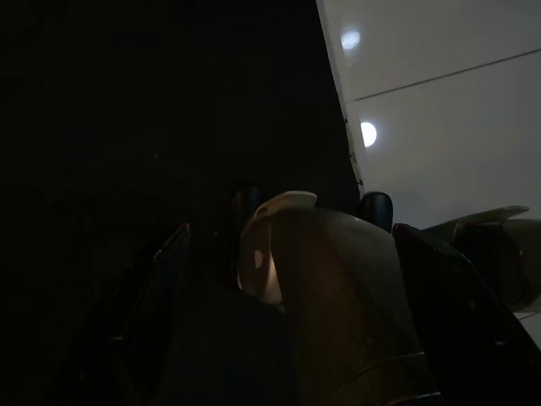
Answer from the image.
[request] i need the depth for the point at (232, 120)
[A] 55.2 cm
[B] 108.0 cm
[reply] [A] 55.2 cm
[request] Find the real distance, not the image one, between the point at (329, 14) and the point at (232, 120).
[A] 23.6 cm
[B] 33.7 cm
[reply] [A] 23.6 cm
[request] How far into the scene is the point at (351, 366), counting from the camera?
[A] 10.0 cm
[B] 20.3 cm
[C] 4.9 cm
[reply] [A] 10.0 cm
